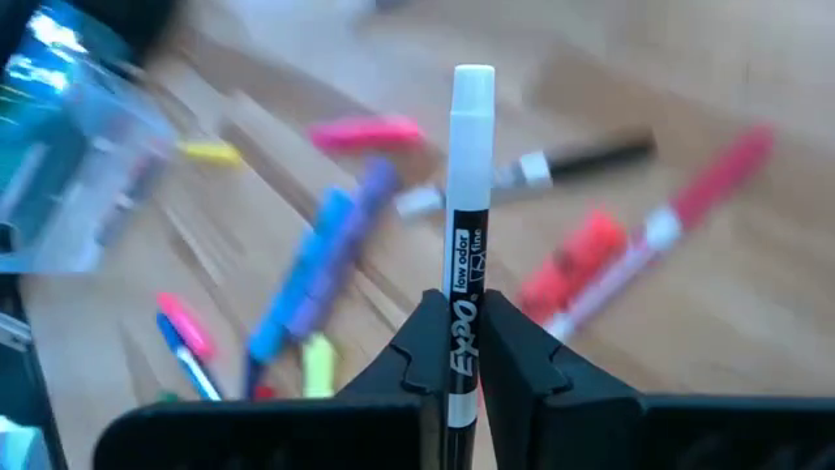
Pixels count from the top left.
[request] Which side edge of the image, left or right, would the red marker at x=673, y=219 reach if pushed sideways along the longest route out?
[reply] left
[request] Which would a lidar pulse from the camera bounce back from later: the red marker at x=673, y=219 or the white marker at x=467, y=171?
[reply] the red marker
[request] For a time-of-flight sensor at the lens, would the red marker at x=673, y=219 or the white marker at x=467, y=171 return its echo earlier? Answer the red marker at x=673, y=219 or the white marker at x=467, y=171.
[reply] the white marker
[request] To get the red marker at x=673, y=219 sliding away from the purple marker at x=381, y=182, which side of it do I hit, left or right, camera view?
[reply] left
